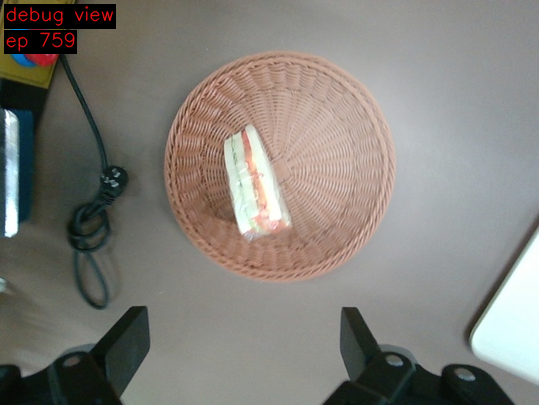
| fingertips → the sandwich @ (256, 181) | 23.4 centimeters |
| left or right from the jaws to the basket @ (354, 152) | right |
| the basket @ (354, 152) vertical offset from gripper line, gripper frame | up by 7.8 centimeters |
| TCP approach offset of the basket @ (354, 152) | 30.6 centimeters |
